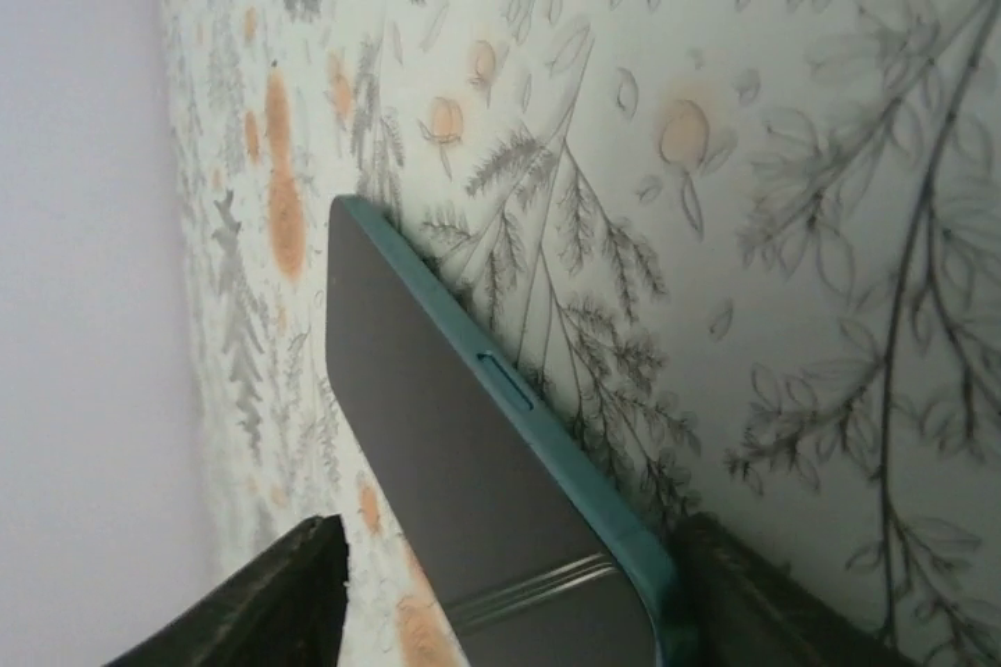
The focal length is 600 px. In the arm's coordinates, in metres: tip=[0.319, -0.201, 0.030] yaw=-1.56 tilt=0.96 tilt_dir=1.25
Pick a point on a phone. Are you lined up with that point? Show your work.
Phone: pixel (545, 563)
Where the gripper would land, going straight down: (558, 530)
Gap right in the image ≈ -0.005 m
Gap up in the image ≈ -0.009 m
Image right, in the arm's axes = (cos(yaw), sin(yaw)) = (cos(-1.56), sin(-1.56)) = (0.011, -1.000)
Image up, in the arm's axes = (-sin(yaw), cos(yaw)) = (1.000, 0.011)
Move = gap right * image right + gap up * image up = -0.005 * (0.011, -1.000) + (-0.009) * (1.000, 0.011) = (-0.009, 0.005) m
Target = tip + move = (0.319, -0.201) + (-0.009, 0.005) = (0.310, -0.196) m
Length of the move = sqrt((-0.009)^2 + 0.005^2) = 0.010 m
Lined up (within 0.02 m)? 0.010 < 0.02, so yes
